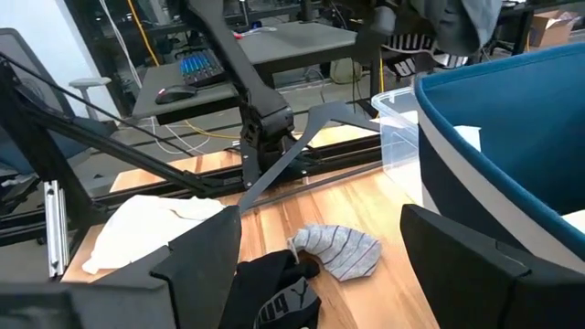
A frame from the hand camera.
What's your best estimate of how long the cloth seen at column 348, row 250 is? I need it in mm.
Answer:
Approximately 104 mm.
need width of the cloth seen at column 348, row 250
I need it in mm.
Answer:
Approximately 63 mm.
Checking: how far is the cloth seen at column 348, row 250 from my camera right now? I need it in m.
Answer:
Approximately 0.400 m.
